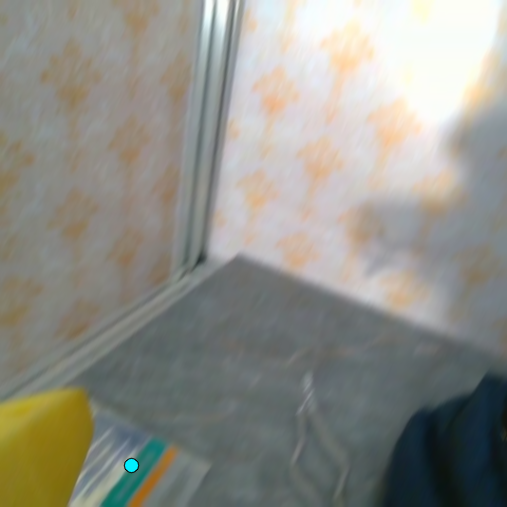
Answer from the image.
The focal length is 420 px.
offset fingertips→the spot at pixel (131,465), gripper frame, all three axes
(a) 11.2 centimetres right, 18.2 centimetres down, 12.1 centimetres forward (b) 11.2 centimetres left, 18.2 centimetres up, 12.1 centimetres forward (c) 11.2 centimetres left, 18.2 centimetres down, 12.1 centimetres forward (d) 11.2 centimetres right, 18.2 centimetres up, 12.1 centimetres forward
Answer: (c) 11.2 centimetres left, 18.2 centimetres down, 12.1 centimetres forward
